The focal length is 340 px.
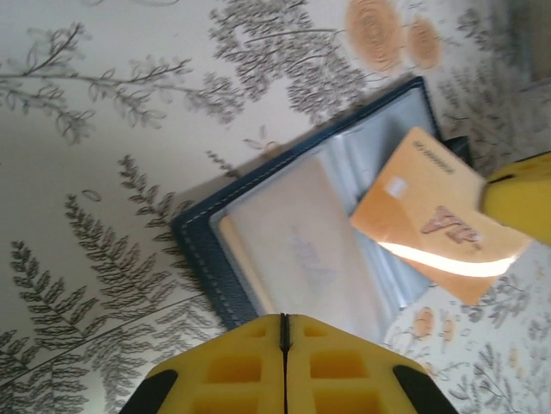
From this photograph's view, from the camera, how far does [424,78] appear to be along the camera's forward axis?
0.194 meters

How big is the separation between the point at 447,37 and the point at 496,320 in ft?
0.651

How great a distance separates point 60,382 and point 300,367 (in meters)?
0.078

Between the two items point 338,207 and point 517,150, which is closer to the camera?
point 338,207

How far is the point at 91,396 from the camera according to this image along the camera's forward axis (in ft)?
0.332

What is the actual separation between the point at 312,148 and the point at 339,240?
0.043m

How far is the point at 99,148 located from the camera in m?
0.102

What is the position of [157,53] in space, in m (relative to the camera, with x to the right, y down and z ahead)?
(-0.041, -0.052, 0.112)

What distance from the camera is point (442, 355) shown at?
0.668ft

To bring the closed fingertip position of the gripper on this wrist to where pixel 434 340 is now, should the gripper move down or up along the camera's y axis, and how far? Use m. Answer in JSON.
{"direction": "down", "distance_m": 0.045}

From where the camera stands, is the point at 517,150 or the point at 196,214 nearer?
the point at 196,214

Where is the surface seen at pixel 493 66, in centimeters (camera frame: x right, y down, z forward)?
(15.6, -10.2, 24.1)

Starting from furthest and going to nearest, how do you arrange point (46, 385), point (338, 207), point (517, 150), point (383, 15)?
point (517, 150) → point (383, 15) → point (338, 207) → point (46, 385)

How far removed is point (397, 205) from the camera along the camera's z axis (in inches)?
6.25

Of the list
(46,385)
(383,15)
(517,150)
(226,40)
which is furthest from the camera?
(517,150)

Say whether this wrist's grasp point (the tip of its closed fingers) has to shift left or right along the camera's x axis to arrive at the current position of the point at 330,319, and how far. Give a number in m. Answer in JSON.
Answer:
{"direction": "right", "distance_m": 0.021}

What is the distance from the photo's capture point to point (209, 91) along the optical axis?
0.401ft

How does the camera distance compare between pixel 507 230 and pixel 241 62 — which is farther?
pixel 507 230

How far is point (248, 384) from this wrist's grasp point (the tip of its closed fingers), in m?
0.036

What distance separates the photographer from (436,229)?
16.2 cm

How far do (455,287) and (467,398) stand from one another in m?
0.107

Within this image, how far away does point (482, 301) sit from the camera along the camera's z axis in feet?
0.758

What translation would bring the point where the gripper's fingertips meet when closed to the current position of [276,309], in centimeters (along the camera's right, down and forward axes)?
(-0.2, 0.6, 4.0)

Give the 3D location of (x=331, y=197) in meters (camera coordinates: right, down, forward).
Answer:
(0.024, -0.004, 0.150)

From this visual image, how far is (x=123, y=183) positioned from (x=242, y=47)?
2.71 inches

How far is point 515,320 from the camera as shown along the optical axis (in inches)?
10.18

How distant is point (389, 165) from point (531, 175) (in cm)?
6.6
